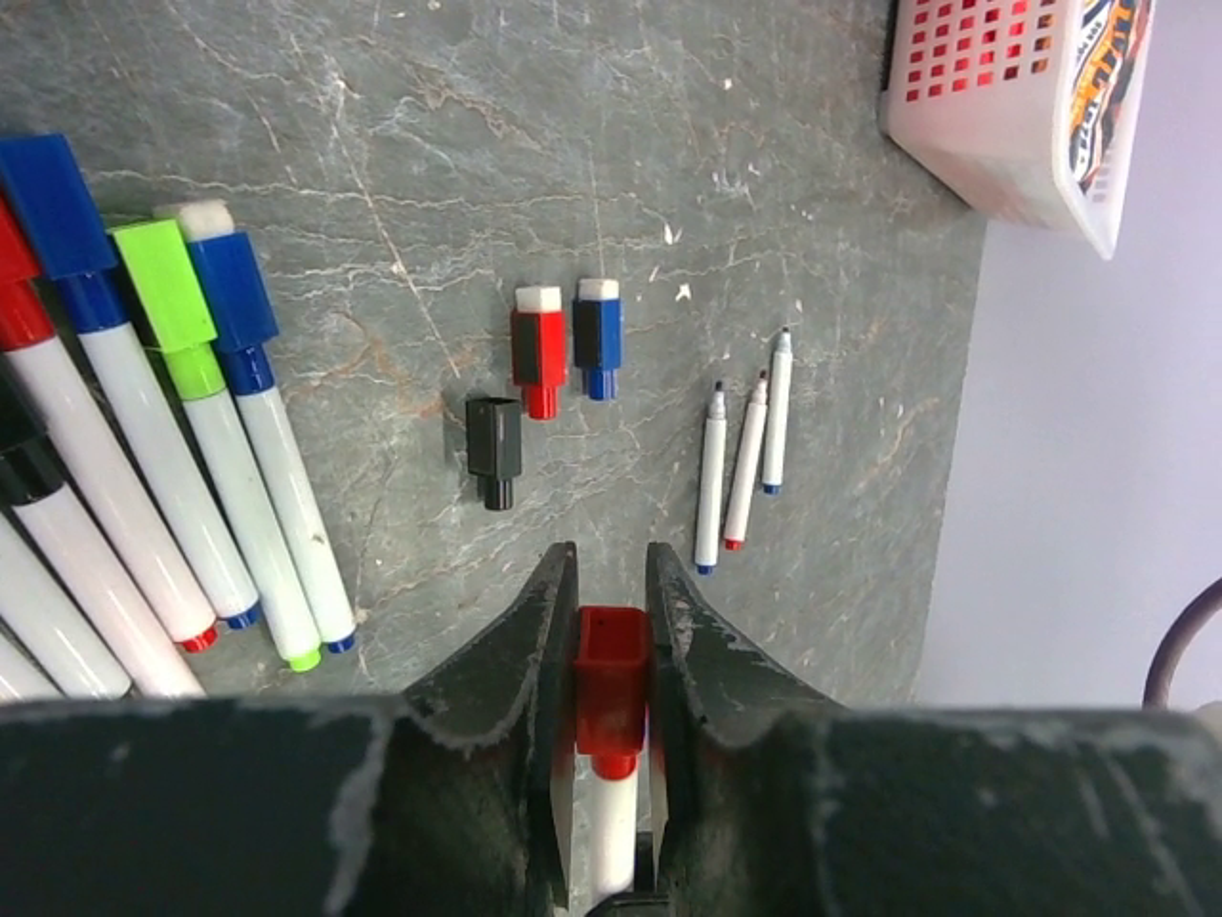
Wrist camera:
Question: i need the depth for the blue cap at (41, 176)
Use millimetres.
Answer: Around 123mm

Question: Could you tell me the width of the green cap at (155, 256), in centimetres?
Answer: Around 1cm

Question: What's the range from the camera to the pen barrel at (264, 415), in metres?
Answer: Around 0.16m

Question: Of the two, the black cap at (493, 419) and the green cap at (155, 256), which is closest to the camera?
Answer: The green cap

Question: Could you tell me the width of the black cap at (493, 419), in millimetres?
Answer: Around 15mm

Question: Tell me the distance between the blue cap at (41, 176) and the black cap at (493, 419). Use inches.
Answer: Around 5in

